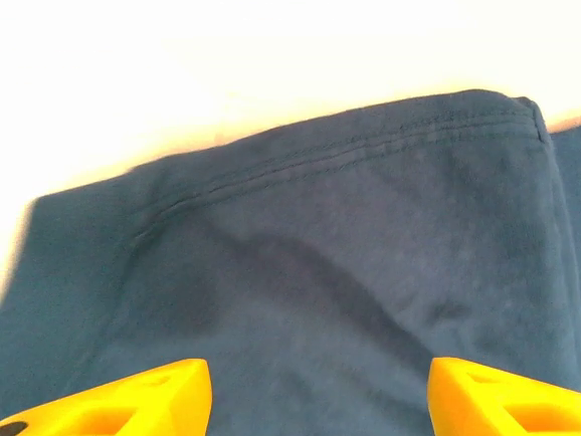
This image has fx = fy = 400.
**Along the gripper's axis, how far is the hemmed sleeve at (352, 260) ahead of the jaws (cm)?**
4.4

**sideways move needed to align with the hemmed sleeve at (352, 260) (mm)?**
11 right

